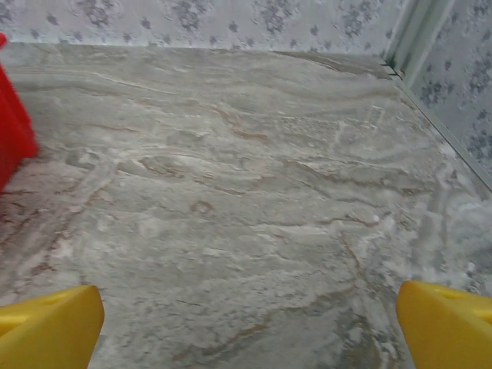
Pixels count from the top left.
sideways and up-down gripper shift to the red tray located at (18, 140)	Left 15.7 centimetres and up 1.3 centimetres.
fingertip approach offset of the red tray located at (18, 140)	12.7 centimetres.
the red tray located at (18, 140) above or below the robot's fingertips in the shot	Above.
